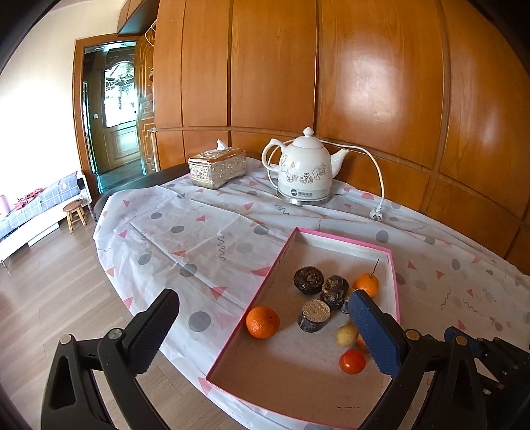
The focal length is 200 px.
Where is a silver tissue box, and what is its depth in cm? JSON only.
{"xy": [217, 167], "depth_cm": 57.4}
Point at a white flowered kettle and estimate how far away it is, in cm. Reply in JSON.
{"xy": [305, 172], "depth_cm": 46.6}
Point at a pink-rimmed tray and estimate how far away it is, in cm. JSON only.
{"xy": [291, 370], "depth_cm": 17.9}
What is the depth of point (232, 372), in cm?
17.6
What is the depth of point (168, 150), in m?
1.110
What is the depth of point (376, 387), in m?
0.148
